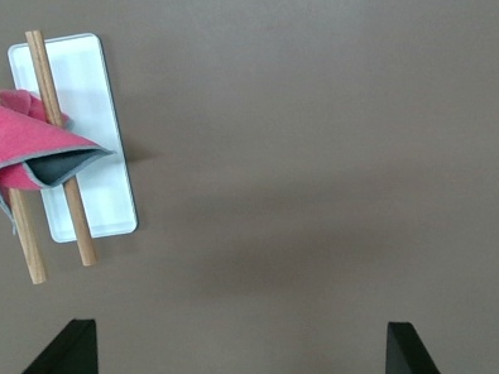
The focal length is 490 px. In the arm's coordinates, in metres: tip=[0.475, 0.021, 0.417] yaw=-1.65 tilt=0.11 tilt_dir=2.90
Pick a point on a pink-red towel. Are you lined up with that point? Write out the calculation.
Pink-red towel: pixel (3, 144)
Spot straight below the gripper: (272, 126)
Offset right in the image ≈ -0.240 m
Offset up in the image ≈ 0.010 m (as if seen from straight overhead; perspective puts the point's pixel below the landing spot)
Image right, in the arm's axes = (cos(yaw), sin(yaw)) = (cos(-1.65), sin(-1.65)) = (-0.079, -0.997)
Image up, in the arm's axes = (-sin(yaw), cos(yaw)) = (0.997, -0.079)
Move = offset right × image right + offset up × image up = -0.240 × (-0.079, -0.997) + 0.010 × (0.997, -0.079) = (0.029, 0.238) m
New position = tip + move = (0.475, 0.021) + (0.029, 0.238) = (0.504, 0.259) m
Length of the move = √(0.029² + 0.238²) = 0.240 m
Lined up (within 0.02 m)? 0.240 ≥ 0.02, so no
